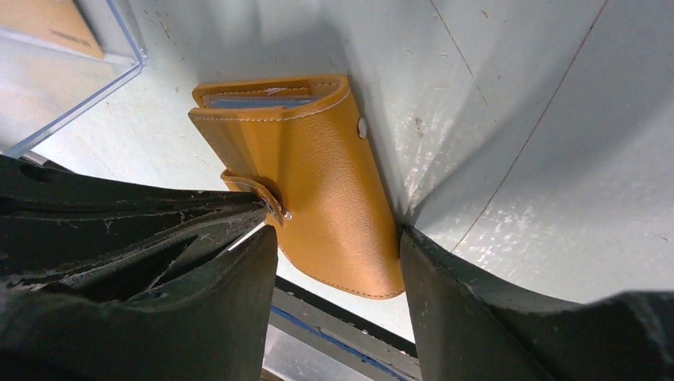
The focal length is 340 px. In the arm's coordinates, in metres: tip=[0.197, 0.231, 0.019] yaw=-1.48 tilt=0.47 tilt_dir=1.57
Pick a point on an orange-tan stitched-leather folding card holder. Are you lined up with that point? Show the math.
Orange-tan stitched-leather folding card holder: at (276, 125)
Going straight down, the gripper lands at: (338, 231)
Error right in the picture ≈ -0.018 m
Error up in the picture ≈ 0.056 m
Picture right, in the arm's axes = (cos(yaw), sin(yaw)) = (cos(-1.48), sin(-1.48)) = (0.091, -0.996)
Picture up, in the arm's axes = (-sin(yaw), cos(yaw)) = (0.996, 0.091)
Move = error right × picture right + error up × picture up = -0.018 × (0.091, -0.996) + 0.056 × (0.996, 0.091) = (0.054, 0.023) m
New position = tip + move = (0.197, 0.231) + (0.054, 0.023) = (0.251, 0.254) m
Distance to move = √(0.054² + 0.023²) = 0.059 m
Lined up (within 0.02 m)? 0.059 ≥ 0.02, so no
